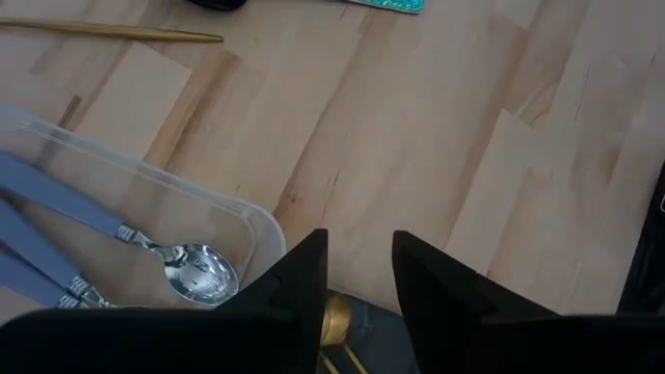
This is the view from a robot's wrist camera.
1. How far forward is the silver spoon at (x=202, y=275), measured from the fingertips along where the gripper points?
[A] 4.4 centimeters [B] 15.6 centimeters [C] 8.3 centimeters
[C]
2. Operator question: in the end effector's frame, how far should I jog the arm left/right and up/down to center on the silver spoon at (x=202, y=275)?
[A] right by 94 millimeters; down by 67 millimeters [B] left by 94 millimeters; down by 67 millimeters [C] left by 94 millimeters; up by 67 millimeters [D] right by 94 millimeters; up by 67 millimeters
[B]
